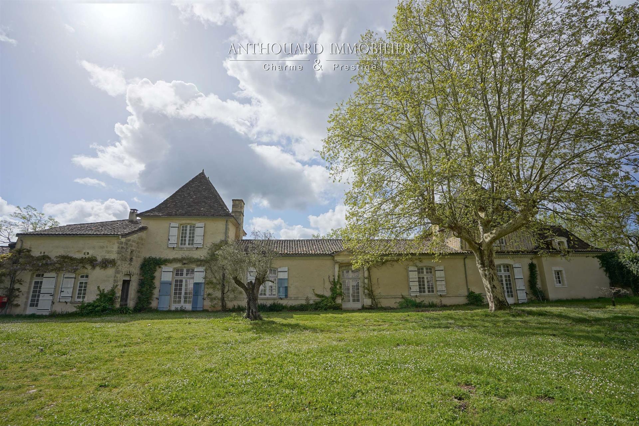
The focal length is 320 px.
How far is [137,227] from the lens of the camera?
17.0 metres

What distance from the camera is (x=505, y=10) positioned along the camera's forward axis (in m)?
10.5

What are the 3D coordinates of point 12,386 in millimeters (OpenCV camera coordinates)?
(-4694, 2659, 4875)

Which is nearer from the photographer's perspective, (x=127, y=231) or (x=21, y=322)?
(x=21, y=322)

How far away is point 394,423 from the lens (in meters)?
3.78

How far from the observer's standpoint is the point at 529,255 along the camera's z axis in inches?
766

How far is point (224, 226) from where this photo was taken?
17.8m

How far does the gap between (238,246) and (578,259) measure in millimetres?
20875

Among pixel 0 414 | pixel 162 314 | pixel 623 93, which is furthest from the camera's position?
pixel 162 314

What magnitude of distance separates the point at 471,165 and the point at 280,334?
7814 millimetres

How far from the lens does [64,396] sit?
460cm

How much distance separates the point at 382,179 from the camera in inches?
482

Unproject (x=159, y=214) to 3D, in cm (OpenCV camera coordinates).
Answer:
(-885, 8, 1769)

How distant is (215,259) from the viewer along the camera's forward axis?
676 inches

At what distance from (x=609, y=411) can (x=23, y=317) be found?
63.8 feet

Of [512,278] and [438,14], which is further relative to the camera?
[512,278]

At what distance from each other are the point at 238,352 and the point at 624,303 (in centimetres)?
1965

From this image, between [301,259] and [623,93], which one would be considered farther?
[301,259]

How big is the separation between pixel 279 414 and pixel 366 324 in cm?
700

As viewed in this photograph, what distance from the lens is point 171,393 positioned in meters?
4.61

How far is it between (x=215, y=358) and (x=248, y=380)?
156 centimetres

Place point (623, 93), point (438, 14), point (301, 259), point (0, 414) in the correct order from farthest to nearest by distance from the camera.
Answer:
point (301, 259) > point (438, 14) > point (623, 93) > point (0, 414)

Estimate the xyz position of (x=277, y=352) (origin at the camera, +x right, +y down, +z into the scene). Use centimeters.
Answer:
(-88, 289, 658)
